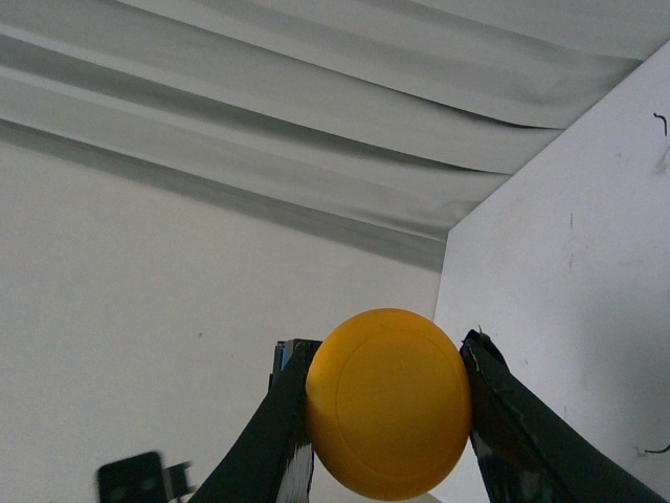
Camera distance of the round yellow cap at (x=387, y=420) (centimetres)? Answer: Approximately 8 centimetres.
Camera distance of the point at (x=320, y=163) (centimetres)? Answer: Approximately 67 centimetres.
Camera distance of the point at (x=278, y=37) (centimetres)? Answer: Approximately 44 centimetres.
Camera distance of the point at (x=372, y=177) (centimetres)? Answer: Approximately 69 centimetres.
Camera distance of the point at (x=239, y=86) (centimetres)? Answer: Approximately 53 centimetres.
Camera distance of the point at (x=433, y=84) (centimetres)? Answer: Approximately 48 centimetres.
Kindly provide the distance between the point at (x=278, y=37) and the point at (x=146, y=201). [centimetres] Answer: Approximately 49 centimetres.
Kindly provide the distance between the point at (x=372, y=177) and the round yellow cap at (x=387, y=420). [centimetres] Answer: Approximately 63 centimetres.
